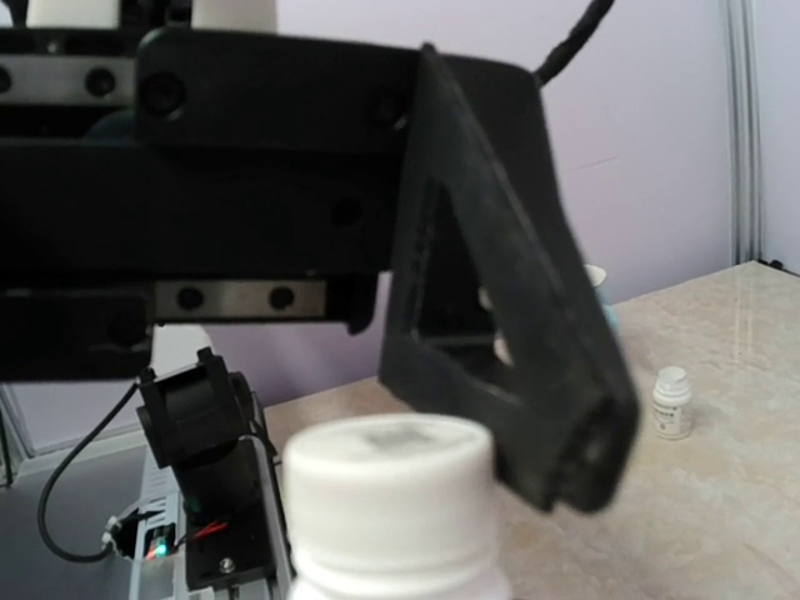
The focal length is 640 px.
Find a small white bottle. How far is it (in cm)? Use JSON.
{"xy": [393, 518], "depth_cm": 6.3}
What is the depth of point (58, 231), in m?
0.109
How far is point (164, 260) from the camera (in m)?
0.117
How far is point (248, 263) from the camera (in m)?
0.122
